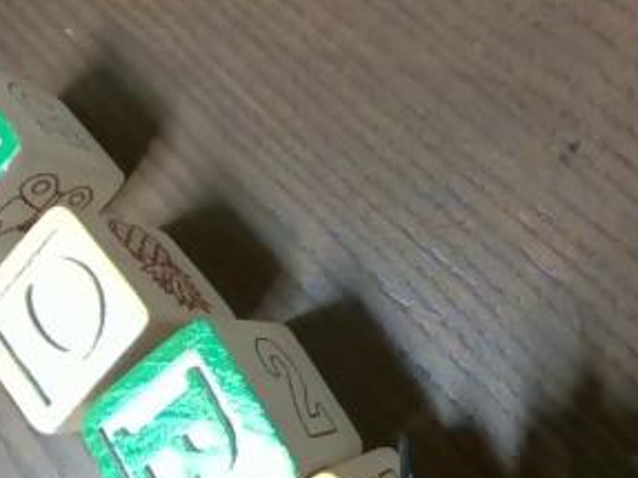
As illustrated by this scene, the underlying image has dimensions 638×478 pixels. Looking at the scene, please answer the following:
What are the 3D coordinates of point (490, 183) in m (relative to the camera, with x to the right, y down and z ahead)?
(0.031, -0.010, 0.130)

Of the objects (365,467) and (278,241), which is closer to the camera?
(365,467)

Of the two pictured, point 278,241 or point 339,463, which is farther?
point 278,241

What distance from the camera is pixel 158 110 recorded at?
6.37 inches

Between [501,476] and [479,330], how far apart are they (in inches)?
1.02

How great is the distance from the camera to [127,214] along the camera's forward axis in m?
0.161

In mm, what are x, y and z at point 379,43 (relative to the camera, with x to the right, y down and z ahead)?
(12, -38, 143)

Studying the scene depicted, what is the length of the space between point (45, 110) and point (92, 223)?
41 mm

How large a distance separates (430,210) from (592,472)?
5.4 centimetres

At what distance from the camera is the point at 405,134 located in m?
0.138

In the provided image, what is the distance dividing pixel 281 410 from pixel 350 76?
0.224ft

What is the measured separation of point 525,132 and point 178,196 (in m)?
0.073

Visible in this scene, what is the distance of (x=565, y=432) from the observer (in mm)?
118

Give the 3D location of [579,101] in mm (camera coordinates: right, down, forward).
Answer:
(46, -24, 126)

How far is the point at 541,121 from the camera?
0.128 metres

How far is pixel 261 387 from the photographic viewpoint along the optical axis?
11.2cm

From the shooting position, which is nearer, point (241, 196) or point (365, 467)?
point (365, 467)

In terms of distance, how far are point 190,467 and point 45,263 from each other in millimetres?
45

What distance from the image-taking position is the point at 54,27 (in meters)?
0.177

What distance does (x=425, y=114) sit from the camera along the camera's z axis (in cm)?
13.7

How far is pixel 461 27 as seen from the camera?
137 millimetres
